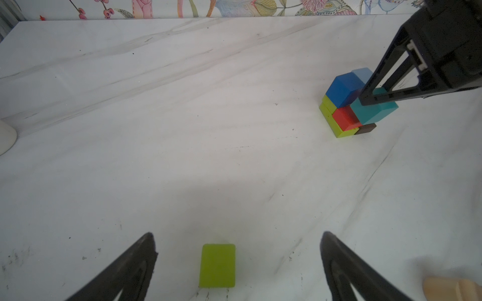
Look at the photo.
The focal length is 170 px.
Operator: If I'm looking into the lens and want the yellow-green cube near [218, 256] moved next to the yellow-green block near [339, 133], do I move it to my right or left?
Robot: left
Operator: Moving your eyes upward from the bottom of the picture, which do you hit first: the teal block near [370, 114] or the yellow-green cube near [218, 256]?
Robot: the yellow-green cube
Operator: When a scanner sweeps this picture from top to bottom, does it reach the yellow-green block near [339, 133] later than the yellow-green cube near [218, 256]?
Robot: no
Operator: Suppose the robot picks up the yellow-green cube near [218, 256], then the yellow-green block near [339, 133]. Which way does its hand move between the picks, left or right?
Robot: right
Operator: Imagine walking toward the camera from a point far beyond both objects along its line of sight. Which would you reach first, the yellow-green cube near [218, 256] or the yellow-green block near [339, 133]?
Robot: the yellow-green block
